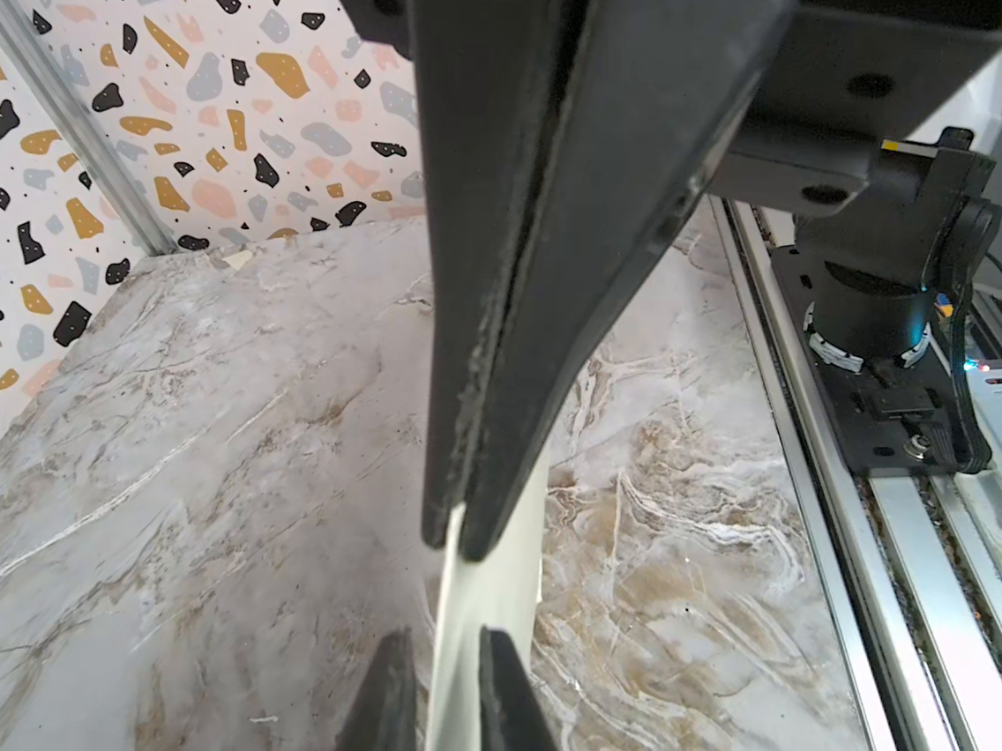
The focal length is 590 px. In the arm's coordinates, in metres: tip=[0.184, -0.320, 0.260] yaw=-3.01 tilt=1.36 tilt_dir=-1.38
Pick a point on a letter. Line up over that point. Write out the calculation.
Letter: pixel (489, 592)
Spot straight below the gripper: (442, 677)
Gap right in the image ≈ 0.009 m
Gap up in the image ≈ 0.011 m
Image right, in the arm's axes = (cos(yaw), sin(yaw)) = (cos(-3.01), sin(-3.01)) = (-0.991, -0.131)
Image up, in the arm's axes = (-sin(yaw), cos(yaw)) = (0.131, -0.991)
Move = gap right · image right + gap up · image up = 0.009 · (-0.991, -0.131) + 0.011 · (0.131, -0.991) = (-0.007, -0.012) m
Goal = tip + move = (0.184, -0.320) + (-0.007, -0.012) = (0.177, -0.332) m
Length of the move = √((-0.007)² + (-0.012)²) = 0.014 m
Lined up before the move (within 0.02 m)? 0.014 < 0.02, so yes
